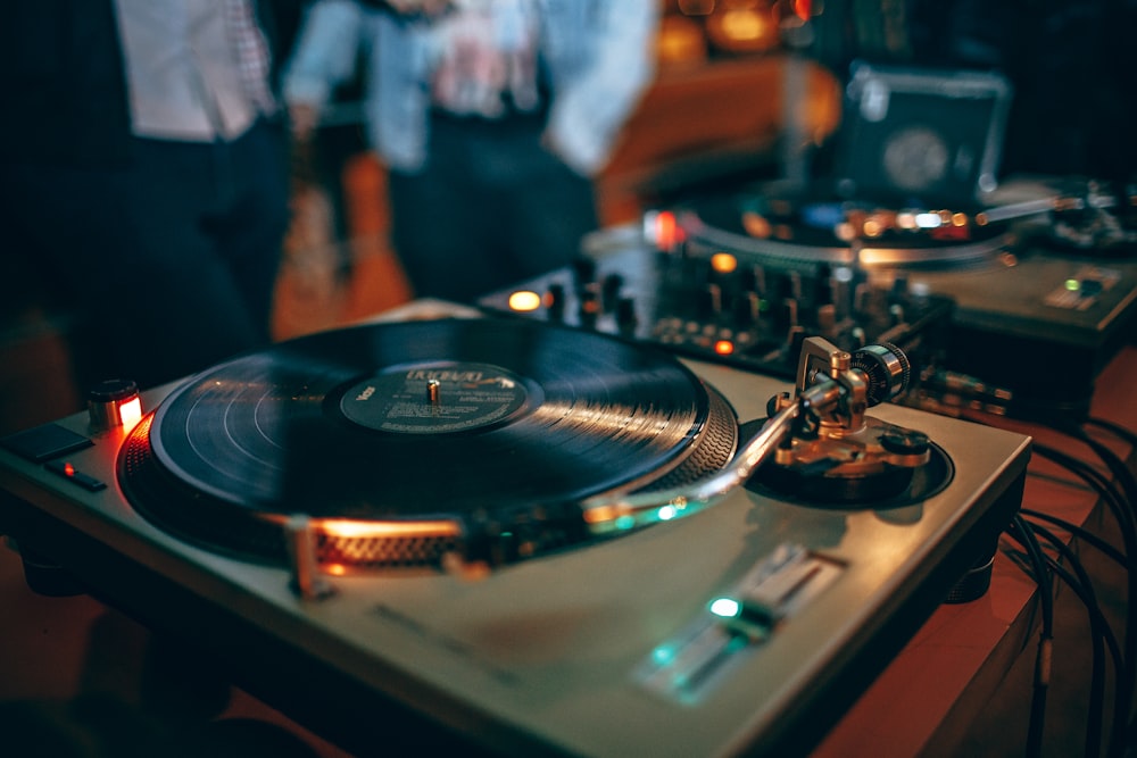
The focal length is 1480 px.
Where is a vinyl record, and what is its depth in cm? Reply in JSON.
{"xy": [415, 427], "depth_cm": 78.3}
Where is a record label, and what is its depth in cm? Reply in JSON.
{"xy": [438, 399], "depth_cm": 81.4}
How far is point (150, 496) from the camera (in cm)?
74.1
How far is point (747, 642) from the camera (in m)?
0.653
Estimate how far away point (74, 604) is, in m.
0.824
